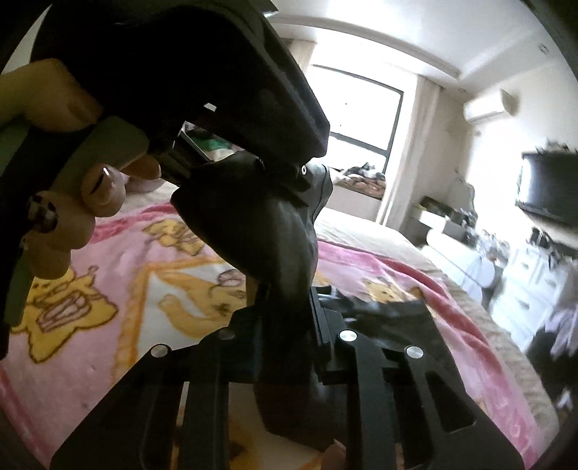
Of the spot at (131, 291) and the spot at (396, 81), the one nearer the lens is the spot at (131, 291).
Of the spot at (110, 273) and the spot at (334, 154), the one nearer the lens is the spot at (110, 273).
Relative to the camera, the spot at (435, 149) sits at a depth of 7.6 ft.
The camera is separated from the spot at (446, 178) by 7.8 ft.
